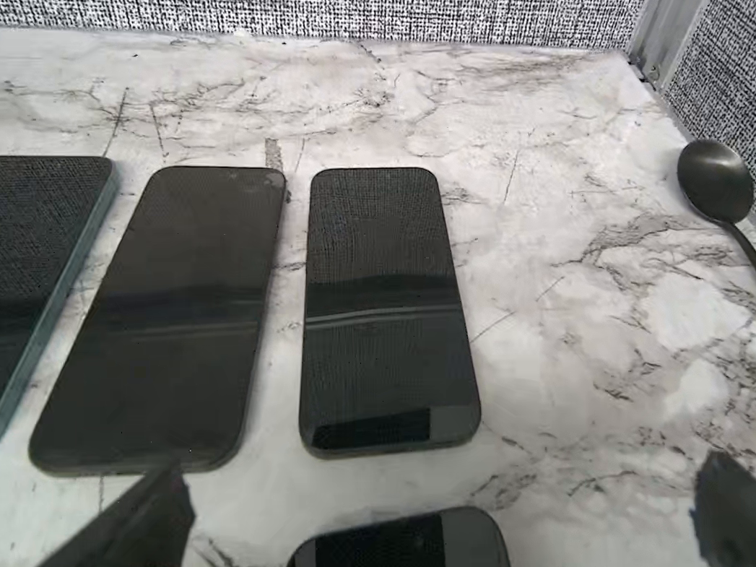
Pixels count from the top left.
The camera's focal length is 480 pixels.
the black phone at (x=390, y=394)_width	70 mm.
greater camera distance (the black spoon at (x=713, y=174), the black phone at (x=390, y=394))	The black spoon.
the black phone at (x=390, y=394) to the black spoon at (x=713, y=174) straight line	227 mm.
